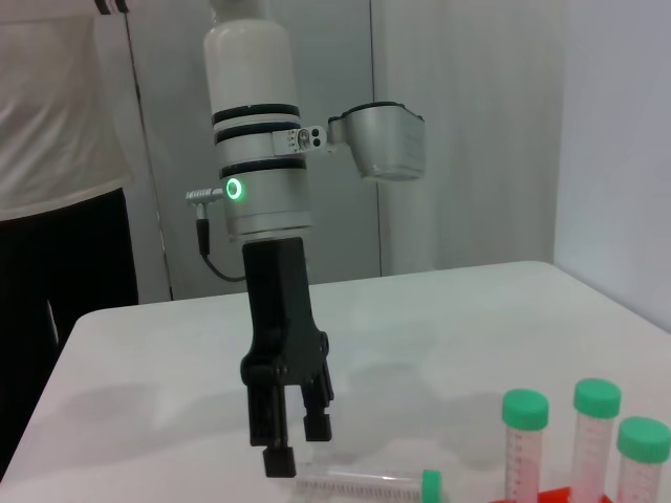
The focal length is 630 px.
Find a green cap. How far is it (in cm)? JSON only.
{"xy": [644, 439], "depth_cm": 29.1}
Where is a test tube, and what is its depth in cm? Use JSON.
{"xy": [525, 406], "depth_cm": 32.0}
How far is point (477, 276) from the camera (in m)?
0.84
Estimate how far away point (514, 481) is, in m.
0.34
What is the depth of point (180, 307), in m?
0.76
